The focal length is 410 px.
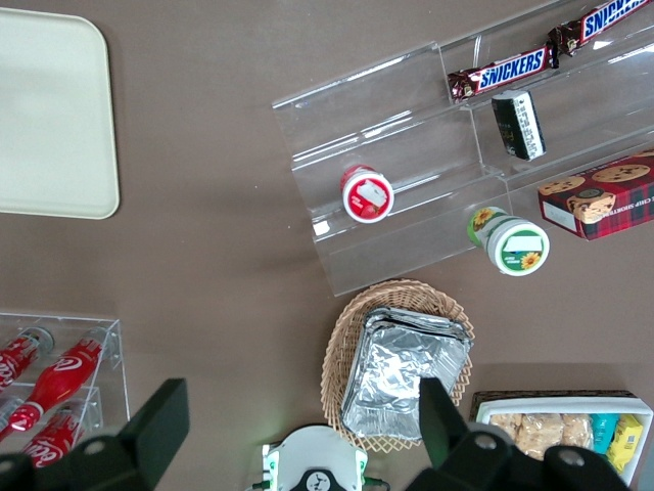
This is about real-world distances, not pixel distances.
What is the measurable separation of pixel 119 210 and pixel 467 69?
503 millimetres

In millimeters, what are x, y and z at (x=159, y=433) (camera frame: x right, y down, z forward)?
(-51, 56, 120)

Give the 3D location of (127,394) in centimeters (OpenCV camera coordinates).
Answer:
(-33.7, 24.8, 66.7)

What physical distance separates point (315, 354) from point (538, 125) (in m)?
0.456

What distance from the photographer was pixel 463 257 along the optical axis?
615 mm

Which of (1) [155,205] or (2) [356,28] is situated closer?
(2) [356,28]

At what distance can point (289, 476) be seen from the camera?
0.671 m

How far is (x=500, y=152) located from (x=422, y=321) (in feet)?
0.850

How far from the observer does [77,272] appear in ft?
1.971

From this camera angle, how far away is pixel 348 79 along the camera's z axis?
0.528 meters

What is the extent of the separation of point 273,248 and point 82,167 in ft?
0.907

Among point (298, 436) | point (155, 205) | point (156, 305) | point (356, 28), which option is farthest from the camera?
point (298, 436)

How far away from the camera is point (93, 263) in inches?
23.50

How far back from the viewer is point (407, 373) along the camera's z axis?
22.85 inches

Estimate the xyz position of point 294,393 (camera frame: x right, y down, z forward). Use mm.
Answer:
(-65, 253, 681)

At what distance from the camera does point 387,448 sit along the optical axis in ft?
2.324

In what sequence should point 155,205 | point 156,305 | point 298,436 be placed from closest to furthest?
1. point 155,205
2. point 156,305
3. point 298,436

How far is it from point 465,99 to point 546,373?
1.596 ft

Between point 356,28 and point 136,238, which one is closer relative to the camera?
point 356,28

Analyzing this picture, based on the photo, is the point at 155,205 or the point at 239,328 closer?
the point at 155,205

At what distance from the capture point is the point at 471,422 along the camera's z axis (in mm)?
670

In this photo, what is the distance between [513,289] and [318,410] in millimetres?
379

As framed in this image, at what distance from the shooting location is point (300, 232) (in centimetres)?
59.8
